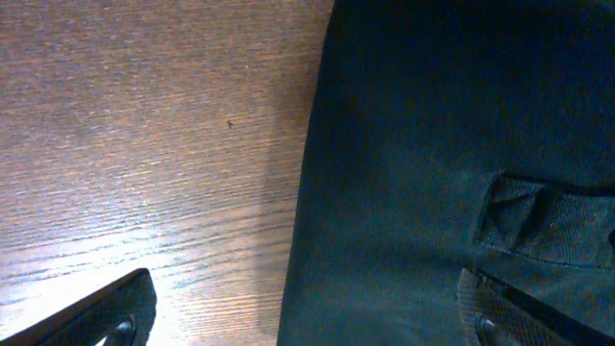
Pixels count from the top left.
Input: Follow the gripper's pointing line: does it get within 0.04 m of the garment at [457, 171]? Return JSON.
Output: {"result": false}
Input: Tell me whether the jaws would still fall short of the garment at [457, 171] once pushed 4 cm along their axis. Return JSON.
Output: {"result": true}
